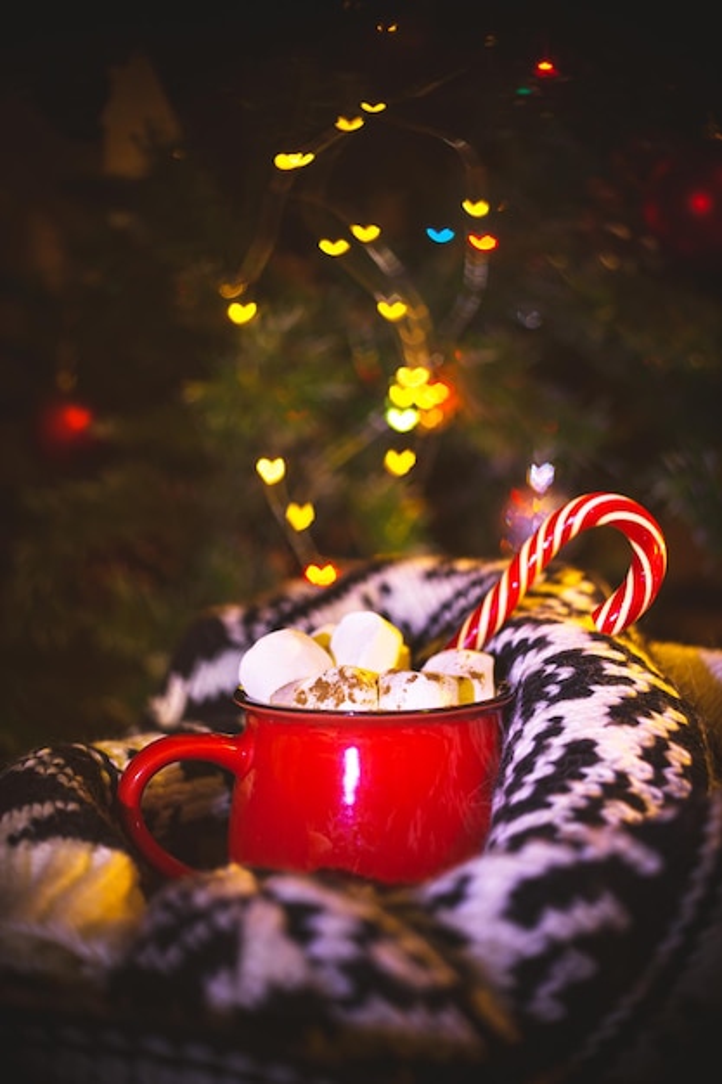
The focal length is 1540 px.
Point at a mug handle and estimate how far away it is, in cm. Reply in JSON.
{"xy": [154, 764], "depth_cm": 46.1}
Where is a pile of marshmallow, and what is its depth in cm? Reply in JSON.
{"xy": [361, 671], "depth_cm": 46.7}
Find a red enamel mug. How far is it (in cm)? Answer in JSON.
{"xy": [340, 788], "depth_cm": 44.5}
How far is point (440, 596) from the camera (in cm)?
61.2
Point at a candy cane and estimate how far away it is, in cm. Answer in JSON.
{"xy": [551, 546], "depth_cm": 52.8}
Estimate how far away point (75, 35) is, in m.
0.596
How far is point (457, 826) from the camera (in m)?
0.451
